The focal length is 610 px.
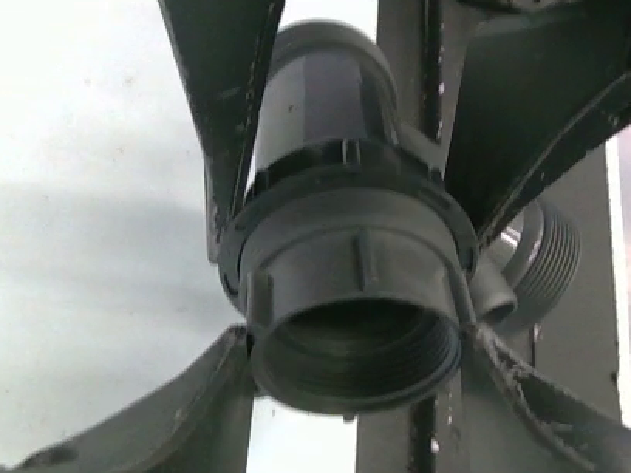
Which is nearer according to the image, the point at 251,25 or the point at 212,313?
the point at 251,25

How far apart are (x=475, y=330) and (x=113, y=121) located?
0.256 metres

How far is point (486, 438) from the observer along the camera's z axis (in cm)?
10.7

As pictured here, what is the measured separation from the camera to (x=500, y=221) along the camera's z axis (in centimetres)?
16.2

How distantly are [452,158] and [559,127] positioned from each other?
51 millimetres

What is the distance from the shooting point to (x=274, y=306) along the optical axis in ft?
0.440

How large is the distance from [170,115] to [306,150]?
0.200 meters

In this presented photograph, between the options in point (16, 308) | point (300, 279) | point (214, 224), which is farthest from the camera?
point (16, 308)

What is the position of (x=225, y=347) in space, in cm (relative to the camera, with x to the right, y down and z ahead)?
(-1.8, 2.3, 12.7)

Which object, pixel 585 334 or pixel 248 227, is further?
pixel 585 334

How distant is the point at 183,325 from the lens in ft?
1.009

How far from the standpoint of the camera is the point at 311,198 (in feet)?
0.480

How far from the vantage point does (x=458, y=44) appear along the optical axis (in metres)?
0.382

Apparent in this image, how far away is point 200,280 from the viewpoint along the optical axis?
315mm

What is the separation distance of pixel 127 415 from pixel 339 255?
0.189 feet

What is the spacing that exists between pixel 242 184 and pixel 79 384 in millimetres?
186

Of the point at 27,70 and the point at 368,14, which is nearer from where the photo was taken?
the point at 27,70

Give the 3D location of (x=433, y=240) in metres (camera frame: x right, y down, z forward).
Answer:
(0.028, 0.001, 0.142)

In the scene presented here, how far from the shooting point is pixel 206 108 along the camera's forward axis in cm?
13.1

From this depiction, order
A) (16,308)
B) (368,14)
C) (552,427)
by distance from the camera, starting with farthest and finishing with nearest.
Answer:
(368,14) > (16,308) > (552,427)

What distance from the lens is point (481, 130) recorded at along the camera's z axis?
0.166 m

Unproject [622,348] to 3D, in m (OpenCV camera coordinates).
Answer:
(0.185, 0.068, 0.345)

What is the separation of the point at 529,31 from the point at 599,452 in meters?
0.113
